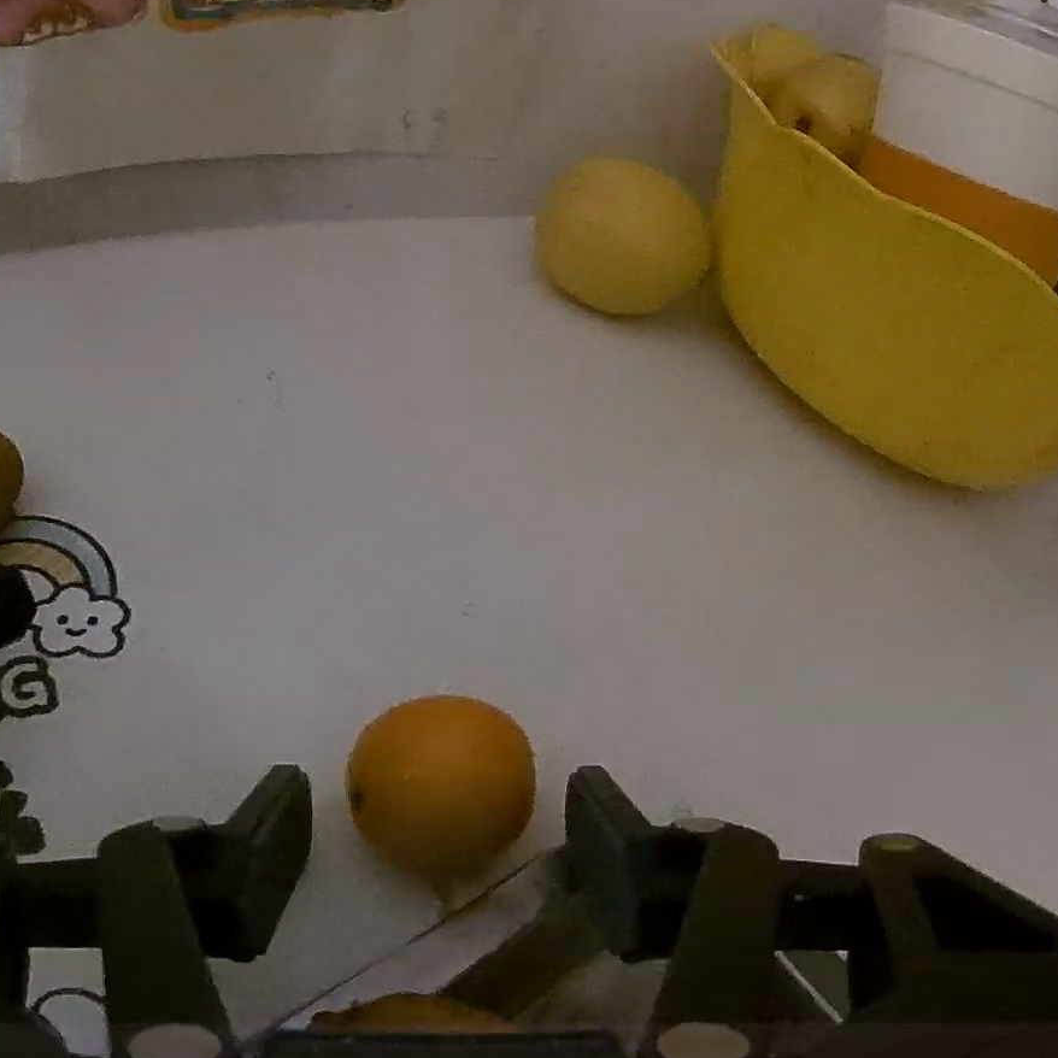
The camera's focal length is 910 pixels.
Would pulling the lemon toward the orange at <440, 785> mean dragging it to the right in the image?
No.
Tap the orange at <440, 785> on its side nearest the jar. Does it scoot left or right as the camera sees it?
Left.
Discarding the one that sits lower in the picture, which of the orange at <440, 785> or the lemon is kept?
The lemon.
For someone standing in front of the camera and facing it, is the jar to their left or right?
Left.
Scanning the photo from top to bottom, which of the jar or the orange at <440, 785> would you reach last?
The orange.
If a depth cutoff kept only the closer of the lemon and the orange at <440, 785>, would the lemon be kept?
No.
